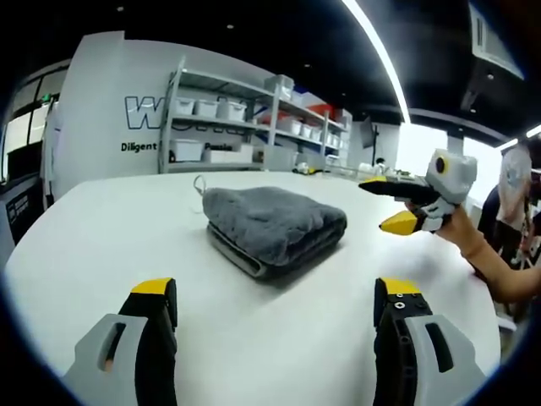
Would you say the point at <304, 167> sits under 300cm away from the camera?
Yes
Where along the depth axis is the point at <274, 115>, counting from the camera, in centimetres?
Approximately 245.5cm
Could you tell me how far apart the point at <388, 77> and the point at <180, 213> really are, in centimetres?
Approximately 445.0cm
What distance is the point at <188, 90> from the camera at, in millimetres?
Approximately 2003mm
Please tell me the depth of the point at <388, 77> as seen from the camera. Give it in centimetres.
Approximately 258.4cm
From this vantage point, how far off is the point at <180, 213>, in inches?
Approximately 13.3in
